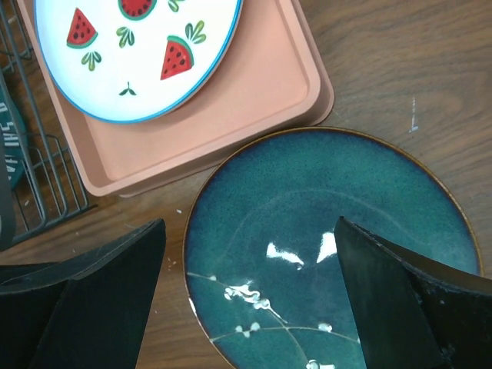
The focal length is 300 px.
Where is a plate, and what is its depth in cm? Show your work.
Location: (269, 299)
Endpoints: (208, 336), (418, 162)
Size in the image = √((418 − 208)² + (336 − 162)²) = 273 px
Real size ≈ 21.1 cm
Depth = focal length × real size / size in the image = 300 × 21.1 / 273 = 23.2 cm
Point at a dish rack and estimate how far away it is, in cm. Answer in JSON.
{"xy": [50, 196], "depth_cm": 34.4}
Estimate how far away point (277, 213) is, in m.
0.244
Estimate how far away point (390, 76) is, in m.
0.217
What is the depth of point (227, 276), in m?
0.259
